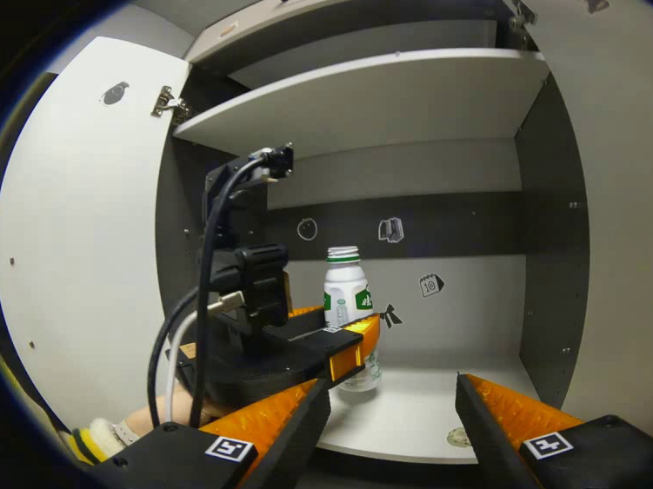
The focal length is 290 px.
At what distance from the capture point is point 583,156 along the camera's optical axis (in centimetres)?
12.2

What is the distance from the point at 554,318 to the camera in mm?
215

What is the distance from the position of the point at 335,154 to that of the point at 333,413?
1.589ft

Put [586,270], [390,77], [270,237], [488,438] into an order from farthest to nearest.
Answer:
1. [270,237]
2. [390,77]
3. [586,270]
4. [488,438]

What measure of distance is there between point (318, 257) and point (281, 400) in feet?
1.316

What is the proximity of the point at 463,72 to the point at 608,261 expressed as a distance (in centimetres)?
24.8

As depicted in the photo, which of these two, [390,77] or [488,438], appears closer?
[488,438]

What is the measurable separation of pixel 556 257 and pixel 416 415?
10.71 inches

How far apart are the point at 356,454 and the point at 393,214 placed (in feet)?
1.323

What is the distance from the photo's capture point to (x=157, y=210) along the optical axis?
34.1 centimetres

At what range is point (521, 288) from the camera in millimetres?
358

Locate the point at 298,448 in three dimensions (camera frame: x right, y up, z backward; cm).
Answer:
(-1.8, -9.3, -8.5)

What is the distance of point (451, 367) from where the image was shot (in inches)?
14.97

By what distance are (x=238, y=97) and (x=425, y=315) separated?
0.472 m

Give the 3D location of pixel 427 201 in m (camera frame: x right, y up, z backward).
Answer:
(0.162, 0.081, -0.426)

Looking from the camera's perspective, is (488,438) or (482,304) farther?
(482,304)

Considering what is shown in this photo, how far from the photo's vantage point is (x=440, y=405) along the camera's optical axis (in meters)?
0.280

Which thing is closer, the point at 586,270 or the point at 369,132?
the point at 586,270

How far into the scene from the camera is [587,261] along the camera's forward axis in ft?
0.476

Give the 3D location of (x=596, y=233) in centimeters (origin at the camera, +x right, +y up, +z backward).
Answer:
(17.6, 1.2, -11.8)

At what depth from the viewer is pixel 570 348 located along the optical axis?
0.157 meters

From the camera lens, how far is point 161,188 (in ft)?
1.133

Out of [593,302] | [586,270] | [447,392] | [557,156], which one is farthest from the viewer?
[447,392]
